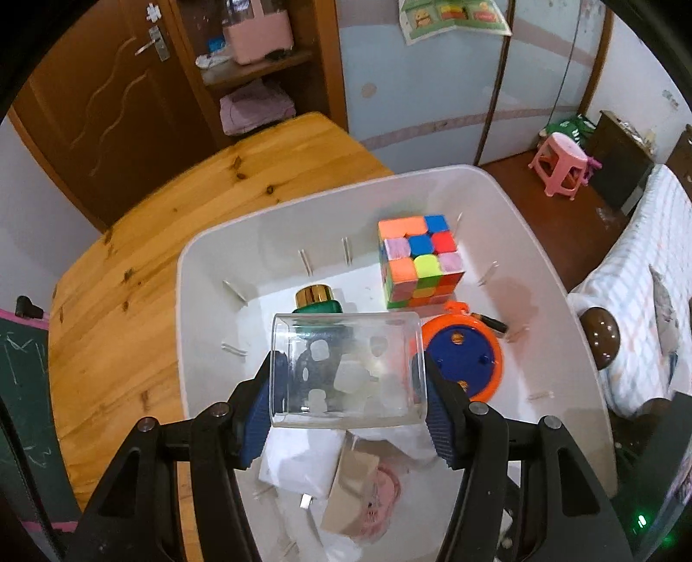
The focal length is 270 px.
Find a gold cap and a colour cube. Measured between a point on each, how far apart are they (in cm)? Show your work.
Gold cap: at (314, 297), depth ≈ 20.3 cm
Colour cube: at (418, 260), depth ≈ 18.6 cm
Offset across the image ≈ 8.1 cm
Depth offset = 20.3 - 18.6 = 1.7 cm
Straight-line distance = sqrt(offset across the image^2 + depth offset^2) = sqrt(8.1^2 + 1.7^2) = 8.3 cm
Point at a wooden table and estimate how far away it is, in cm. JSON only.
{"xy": [130, 303], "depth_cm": 26.2}
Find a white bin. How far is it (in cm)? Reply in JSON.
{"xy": [536, 264], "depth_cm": 15.1}
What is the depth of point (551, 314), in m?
0.145
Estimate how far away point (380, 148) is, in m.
0.875
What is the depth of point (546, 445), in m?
0.050
